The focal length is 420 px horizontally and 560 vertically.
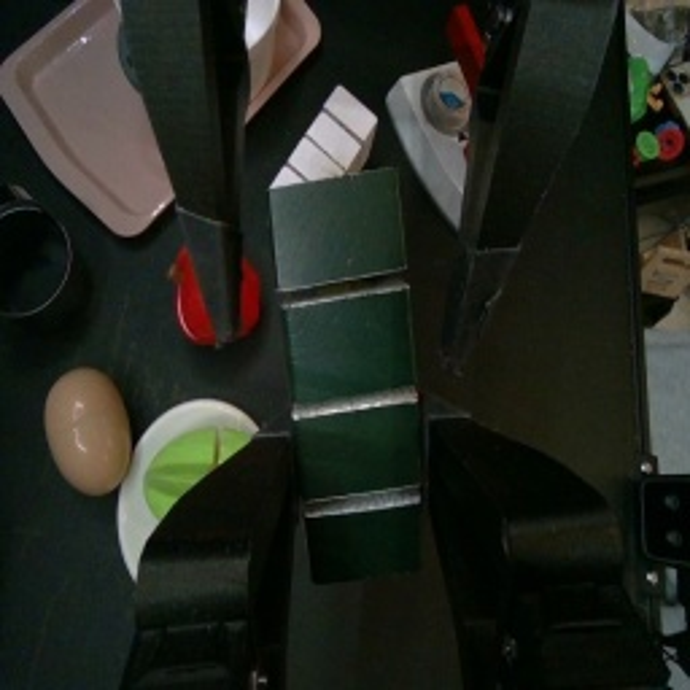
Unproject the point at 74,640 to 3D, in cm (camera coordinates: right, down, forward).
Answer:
(-19.5, 15.7, 29.9)

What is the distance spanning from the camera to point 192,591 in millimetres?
69

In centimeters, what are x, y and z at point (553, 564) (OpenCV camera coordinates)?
(3.6, 2.8, 7.2)

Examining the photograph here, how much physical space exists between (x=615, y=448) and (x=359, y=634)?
26.9 centimetres

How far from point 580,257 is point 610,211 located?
0.195 feet

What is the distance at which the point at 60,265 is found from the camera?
0.339m

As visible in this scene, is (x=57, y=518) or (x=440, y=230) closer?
(x=57, y=518)

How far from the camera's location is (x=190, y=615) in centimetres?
6.9

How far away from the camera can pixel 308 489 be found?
118 millimetres

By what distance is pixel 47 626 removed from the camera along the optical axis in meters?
0.298

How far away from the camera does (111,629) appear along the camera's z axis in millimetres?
303

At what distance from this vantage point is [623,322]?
1.382 feet

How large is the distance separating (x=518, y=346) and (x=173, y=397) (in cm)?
31.0

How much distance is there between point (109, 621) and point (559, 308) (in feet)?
1.428

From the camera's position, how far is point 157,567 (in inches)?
2.75
